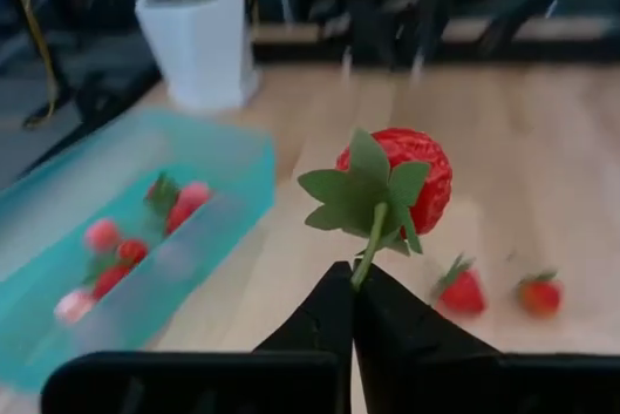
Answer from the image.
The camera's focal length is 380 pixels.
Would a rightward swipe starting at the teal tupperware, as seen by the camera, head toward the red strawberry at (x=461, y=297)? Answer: yes
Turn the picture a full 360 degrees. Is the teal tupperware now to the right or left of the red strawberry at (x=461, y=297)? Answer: left
